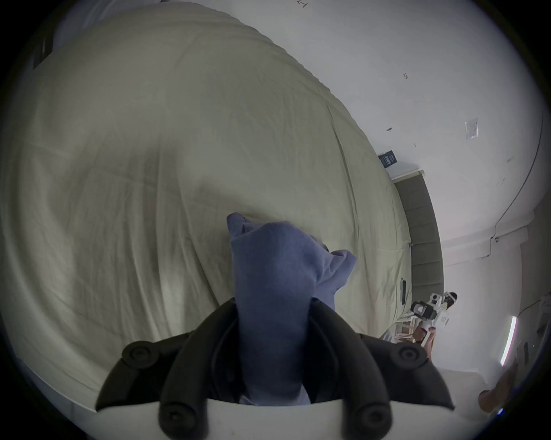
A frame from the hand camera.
Question: Tell which is farther away: the spot at 225,290 or the spot at 287,85.
Answer: the spot at 287,85

Question: Quick check: how far is the spot at 225,290 from the spot at 413,170? (in centimetres)
Answer: 175.8 cm

Question: Which is farther from the spot the photo was taken from, the spot at 316,187 or the spot at 391,157?
Answer: the spot at 391,157

Question: In this picture, how far from the camera is the spot at 373,115? (in centimetres)
Answer: 80.5 cm

Question: Depth estimate for the spot at 167,163, please. (in centimetres)
Answer: 13.2 cm

Question: The spot at 413,170 — depth? (in centimetres)
Answer: 113.2 cm

Question: How far are the spot at 316,187 and the spot at 391,157 from each other? (in centimetres)
Answer: 130.7 cm

Question: Please determine how far apart the spot at 373,115 and the spot at 287,85 are. (in centimetres)
Answer: 85.2 cm

